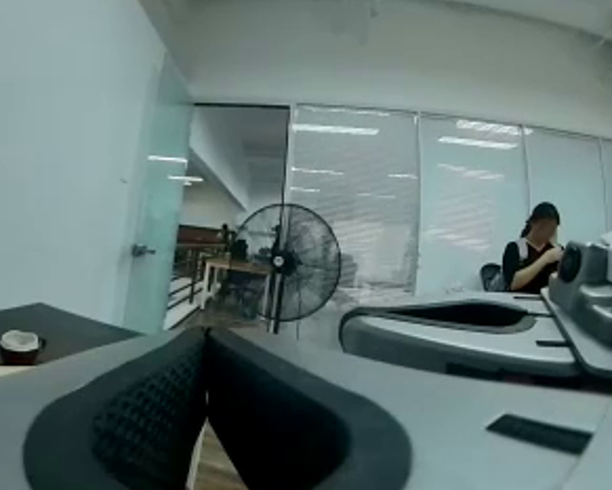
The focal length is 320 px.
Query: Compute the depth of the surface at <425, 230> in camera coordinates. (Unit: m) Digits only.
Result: 3.03
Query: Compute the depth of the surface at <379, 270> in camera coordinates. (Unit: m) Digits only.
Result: 3.01
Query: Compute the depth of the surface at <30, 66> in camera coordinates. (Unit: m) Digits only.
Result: 0.76
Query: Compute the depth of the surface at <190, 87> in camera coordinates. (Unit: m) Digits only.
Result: 2.63
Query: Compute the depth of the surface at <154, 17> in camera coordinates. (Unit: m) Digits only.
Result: 2.02
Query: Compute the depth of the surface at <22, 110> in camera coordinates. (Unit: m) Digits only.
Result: 0.79
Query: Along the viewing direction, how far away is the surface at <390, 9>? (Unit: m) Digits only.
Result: 2.90
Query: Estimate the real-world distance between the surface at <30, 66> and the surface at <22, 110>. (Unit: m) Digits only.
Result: 0.18
